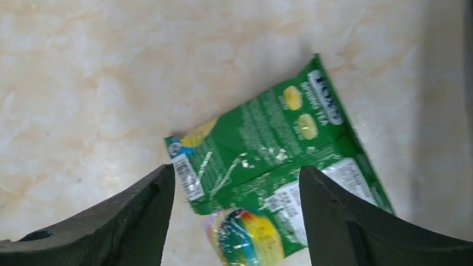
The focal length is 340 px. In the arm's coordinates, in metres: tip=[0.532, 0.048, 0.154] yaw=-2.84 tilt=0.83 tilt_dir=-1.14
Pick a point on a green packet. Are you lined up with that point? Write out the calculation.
Green packet: pixel (239, 164)
Where the gripper would land if lowered straight down: (256, 140)
Error right in the image ≈ -0.013 m
Error up in the image ≈ -0.018 m
Image right, in the arm's axes = (cos(yaw), sin(yaw)) = (cos(-2.84), sin(-2.84)) = (-0.955, -0.297)
Image up, in the arm's axes = (-sin(yaw), cos(yaw)) = (0.297, -0.955)
Move = error right × image right + error up × image up = -0.013 × (-0.955, -0.297) + (-0.018) × (0.297, -0.955) = (0.007, 0.021) m
Target = tip + move = (0.532, 0.048) + (0.007, 0.021) = (0.539, 0.069) m
Distance to move = √(0.007² + 0.021²) = 0.022 m
Lined up (within 0.02 m)? 0.022 ≥ 0.02, so no
